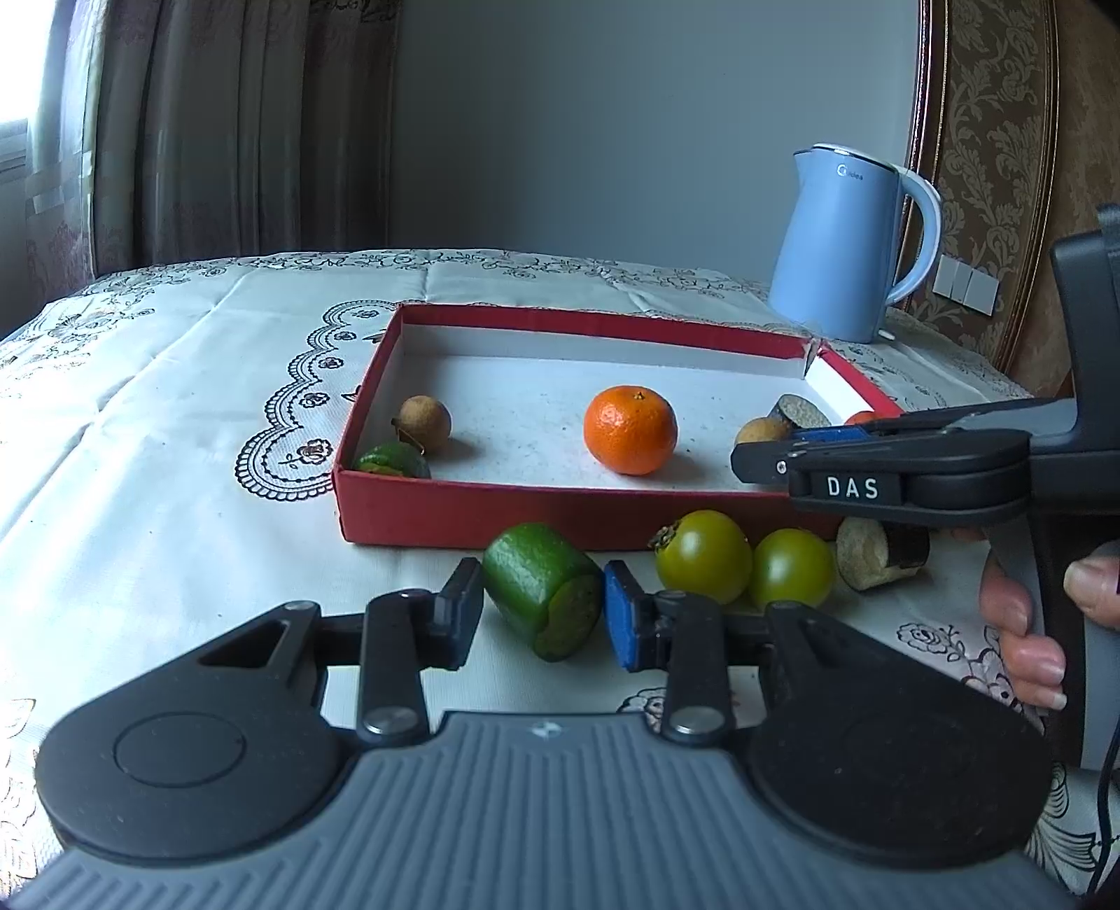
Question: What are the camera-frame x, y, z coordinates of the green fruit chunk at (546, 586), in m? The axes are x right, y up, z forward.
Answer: (0.000, -0.038, 0.139)

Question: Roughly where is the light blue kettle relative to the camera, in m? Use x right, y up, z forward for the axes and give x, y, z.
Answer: (0.338, 0.214, 0.510)

